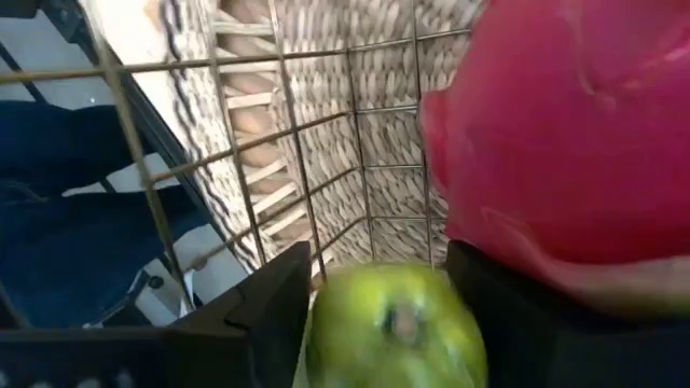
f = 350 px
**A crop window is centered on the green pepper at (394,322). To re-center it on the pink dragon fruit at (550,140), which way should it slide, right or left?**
right

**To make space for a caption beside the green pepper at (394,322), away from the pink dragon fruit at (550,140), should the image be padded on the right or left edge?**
left

